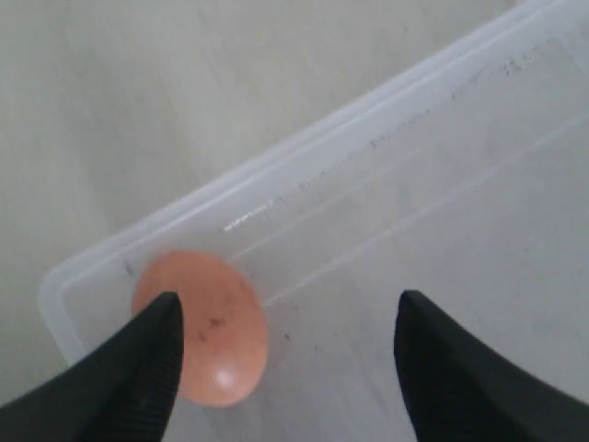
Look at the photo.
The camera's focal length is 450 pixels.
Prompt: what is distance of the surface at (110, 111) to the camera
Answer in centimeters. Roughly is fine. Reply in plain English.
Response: The surface at (110, 111) is at a depth of 20 cm.

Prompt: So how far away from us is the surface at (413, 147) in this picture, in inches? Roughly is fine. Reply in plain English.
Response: The distance between the lens and the surface at (413, 147) is 8 in.

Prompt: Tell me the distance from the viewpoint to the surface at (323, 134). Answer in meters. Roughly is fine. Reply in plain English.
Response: From where the picture was taken, the surface at (323, 134) is about 0.20 m away.

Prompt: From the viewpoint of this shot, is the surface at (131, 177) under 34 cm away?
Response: yes

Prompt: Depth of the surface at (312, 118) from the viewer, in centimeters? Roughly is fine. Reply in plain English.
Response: The distance between the lens and the surface at (312, 118) is 20 cm.

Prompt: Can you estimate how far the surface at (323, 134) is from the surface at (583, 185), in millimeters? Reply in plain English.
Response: The actual distance between the surface at (583, 185) and the surface at (323, 134) is close to 113 mm.

